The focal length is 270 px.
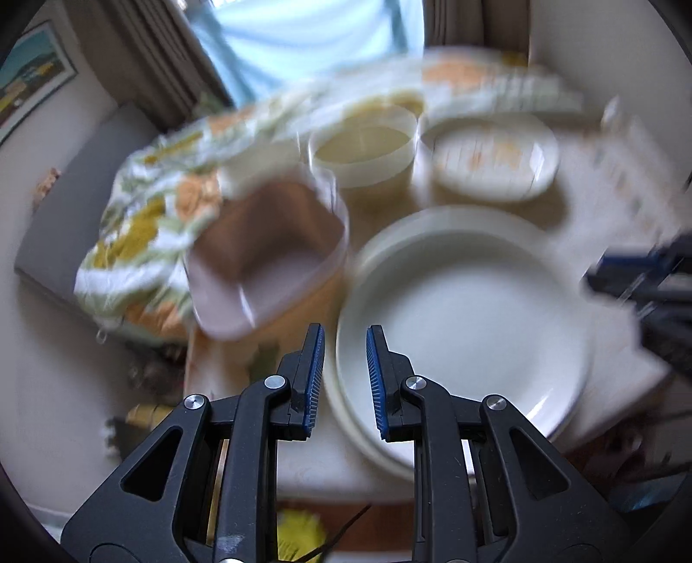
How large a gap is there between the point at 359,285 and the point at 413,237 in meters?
0.064

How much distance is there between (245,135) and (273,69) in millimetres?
707

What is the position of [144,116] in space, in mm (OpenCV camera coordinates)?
(-1184, -881, 1040)

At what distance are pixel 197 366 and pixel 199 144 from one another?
39.08 inches

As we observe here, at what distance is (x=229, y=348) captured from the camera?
10.39 inches

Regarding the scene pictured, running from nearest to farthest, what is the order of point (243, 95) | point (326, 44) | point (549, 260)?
point (549, 260) < point (326, 44) < point (243, 95)

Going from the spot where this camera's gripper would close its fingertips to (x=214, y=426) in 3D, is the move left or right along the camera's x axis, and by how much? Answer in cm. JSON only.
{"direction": "left", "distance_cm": 3.9}

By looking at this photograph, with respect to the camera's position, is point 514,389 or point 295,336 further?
point 295,336

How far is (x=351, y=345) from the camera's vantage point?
19.3cm

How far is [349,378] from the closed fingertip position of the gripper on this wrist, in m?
0.069

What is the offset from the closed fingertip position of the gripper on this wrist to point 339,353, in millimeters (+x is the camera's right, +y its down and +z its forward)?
(-4, 29, 57)

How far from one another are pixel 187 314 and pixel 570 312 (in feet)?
2.492

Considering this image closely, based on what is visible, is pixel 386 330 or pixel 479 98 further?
pixel 479 98

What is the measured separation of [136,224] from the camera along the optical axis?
65.0 centimetres

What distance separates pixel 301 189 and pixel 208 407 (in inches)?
9.69

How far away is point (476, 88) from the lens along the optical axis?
722 mm

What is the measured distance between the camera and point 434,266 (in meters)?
0.224

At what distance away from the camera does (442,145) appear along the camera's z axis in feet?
1.040

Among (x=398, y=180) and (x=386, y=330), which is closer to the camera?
(x=386, y=330)

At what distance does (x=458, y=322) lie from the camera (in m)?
0.200

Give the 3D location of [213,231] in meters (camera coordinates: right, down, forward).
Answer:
(-0.148, -0.039, 0.269)

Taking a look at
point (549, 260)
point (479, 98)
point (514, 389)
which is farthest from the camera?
point (479, 98)

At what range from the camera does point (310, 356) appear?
0.311 ft

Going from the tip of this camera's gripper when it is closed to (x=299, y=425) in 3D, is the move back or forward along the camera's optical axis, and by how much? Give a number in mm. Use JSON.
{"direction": "back", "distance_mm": 65}

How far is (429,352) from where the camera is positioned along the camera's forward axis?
192mm

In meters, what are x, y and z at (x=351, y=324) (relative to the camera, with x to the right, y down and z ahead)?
(0.005, 0.044, 0.199)

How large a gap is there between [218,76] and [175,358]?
1.479 meters
